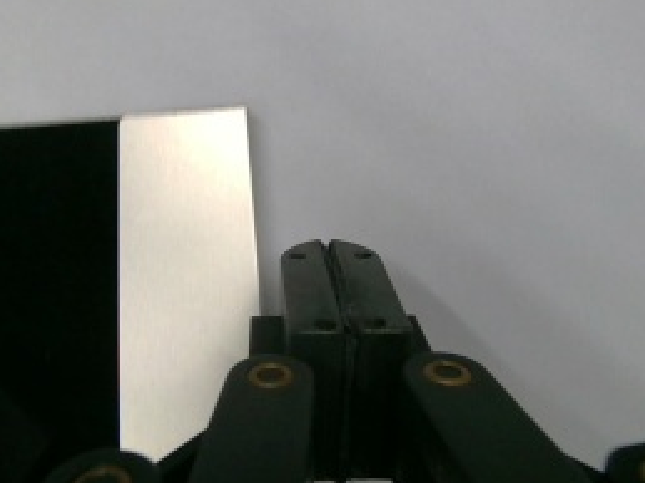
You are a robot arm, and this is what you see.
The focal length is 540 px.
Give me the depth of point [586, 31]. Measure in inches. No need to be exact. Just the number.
6
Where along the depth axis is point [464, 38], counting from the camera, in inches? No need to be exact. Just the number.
6
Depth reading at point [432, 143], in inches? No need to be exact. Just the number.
5
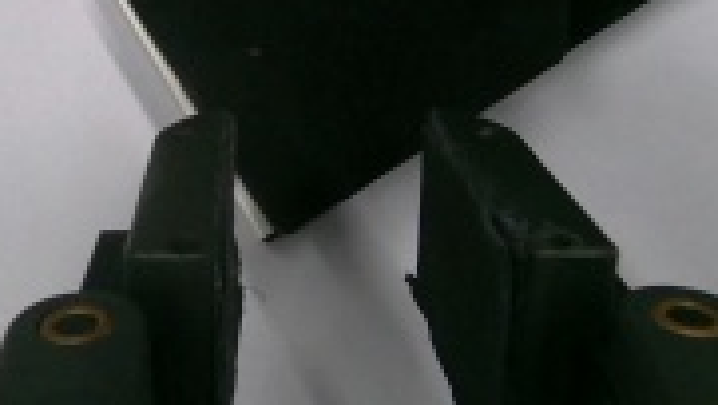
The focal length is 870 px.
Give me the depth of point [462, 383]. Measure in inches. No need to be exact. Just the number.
3
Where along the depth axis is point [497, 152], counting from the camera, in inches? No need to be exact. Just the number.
4
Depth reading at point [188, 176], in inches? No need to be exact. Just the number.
3
